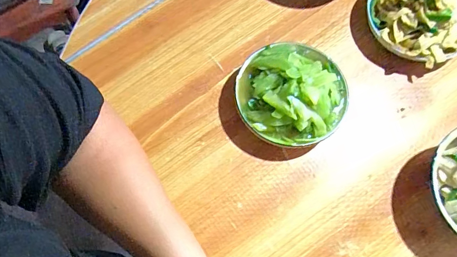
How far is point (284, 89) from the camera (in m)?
0.523
